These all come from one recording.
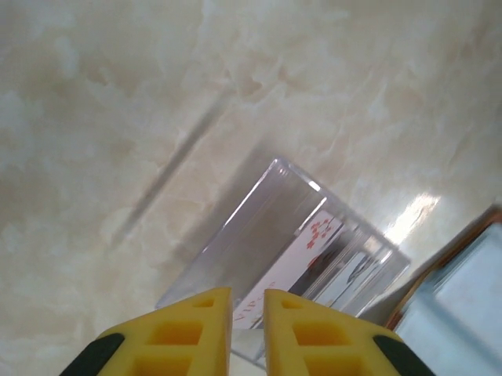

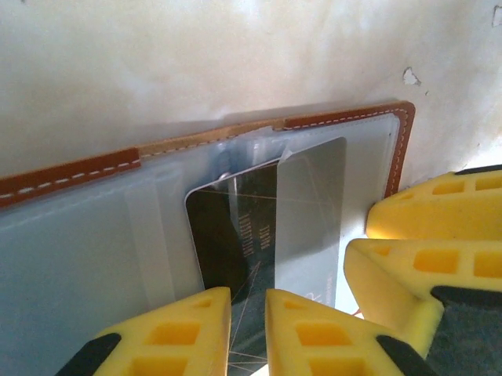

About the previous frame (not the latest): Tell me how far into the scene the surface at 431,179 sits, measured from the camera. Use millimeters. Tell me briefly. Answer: About 208 millimetres from the camera.
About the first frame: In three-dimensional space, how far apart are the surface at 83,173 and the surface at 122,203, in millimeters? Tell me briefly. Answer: 34 millimetres
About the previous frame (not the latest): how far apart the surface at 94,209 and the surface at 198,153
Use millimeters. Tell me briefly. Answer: Just about 84 millimetres.
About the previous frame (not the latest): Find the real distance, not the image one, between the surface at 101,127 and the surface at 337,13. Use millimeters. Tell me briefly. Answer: Approximately 169 millimetres.
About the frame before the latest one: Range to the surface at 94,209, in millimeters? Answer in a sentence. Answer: The depth is 216 millimetres.
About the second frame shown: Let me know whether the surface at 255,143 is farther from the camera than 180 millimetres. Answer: nope
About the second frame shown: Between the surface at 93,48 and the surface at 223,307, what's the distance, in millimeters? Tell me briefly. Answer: Just about 66 millimetres.
